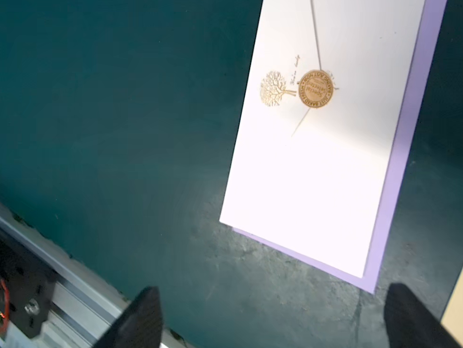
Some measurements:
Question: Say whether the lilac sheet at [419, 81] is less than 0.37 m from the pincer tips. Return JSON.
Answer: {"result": true}

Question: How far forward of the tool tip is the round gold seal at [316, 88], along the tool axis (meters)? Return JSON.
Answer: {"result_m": 0.157}

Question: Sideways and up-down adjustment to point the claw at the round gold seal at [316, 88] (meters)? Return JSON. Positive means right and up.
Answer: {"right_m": 0.035, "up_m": 0.007}

